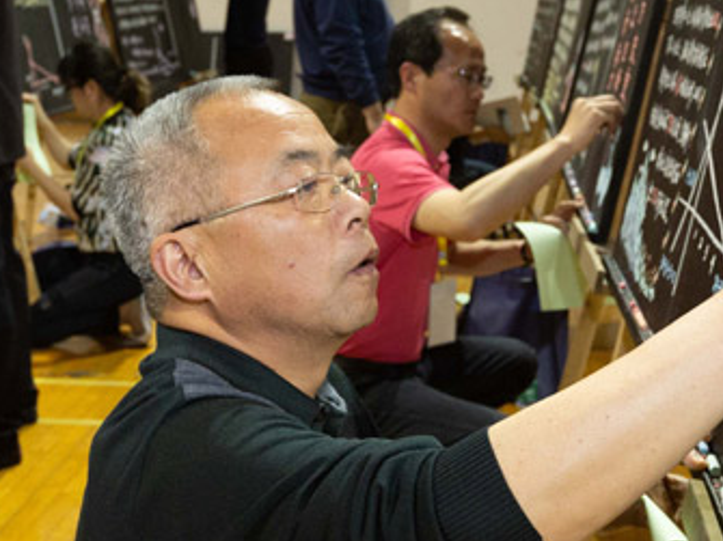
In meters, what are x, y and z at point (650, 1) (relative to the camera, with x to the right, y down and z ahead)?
(0.61, -0.57, 2.61)

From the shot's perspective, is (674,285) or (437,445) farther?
(674,285)

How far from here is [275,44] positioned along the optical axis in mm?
9560

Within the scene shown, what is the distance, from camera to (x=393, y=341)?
2.75m

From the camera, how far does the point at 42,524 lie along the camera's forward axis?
3.49 m

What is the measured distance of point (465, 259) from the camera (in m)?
3.18

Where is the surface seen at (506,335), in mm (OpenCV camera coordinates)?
(448, 199, 3859)

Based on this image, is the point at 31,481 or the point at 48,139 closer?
the point at 31,481

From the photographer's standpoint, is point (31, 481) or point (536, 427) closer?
point (536, 427)

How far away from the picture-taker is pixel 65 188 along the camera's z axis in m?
5.11

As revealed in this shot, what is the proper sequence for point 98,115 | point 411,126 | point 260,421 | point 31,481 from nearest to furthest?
1. point 260,421
2. point 411,126
3. point 31,481
4. point 98,115

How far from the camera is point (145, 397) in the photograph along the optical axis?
1193mm

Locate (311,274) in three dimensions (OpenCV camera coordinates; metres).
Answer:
(-0.05, 0.00, 1.23)

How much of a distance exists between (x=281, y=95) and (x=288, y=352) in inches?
11.5

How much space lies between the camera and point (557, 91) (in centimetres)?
442

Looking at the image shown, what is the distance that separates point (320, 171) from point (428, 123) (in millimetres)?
1623

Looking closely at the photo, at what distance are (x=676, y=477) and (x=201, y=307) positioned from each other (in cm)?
60

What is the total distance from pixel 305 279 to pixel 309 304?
0.03m

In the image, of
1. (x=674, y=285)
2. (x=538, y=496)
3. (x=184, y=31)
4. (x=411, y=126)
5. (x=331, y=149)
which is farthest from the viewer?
(x=184, y=31)

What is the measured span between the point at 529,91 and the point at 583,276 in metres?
3.69

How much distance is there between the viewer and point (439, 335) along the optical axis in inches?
135

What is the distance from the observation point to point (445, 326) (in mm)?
3433

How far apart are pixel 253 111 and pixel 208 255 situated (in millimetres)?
156
